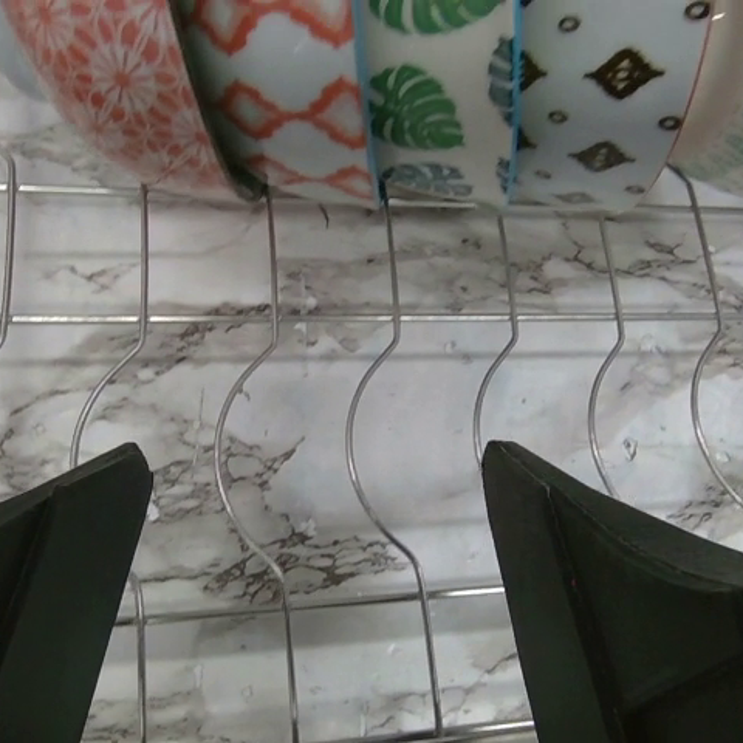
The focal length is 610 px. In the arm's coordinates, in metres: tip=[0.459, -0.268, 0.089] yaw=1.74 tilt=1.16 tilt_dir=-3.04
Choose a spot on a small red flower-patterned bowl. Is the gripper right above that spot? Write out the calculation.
Small red flower-patterned bowl: pixel (107, 58)
Going straight down, the gripper lands at: (290, 486)
Gap right in the picture ≈ -0.048 m
Gap up in the picture ≈ 0.071 m
Picture right, in the arm's axes = (cos(yaw), sin(yaw)) = (cos(1.74), sin(1.74)) = (-0.168, 0.986)
Picture up, in the arm's axes = (-sin(yaw), cos(yaw)) = (-0.986, -0.168)
Move = gap right × picture right + gap up × picture up = -0.048 × (-0.168, 0.986) + 0.071 × (-0.986, -0.168) = (-0.062, -0.059) m
Target = tip + move = (0.459, -0.268) + (-0.062, -0.059) = (0.397, -0.327) m
Distance to move = √((-0.062)² + (-0.059)²) = 0.086 m
Lined up (within 0.02 m)? 0.086 ≥ 0.02, so no
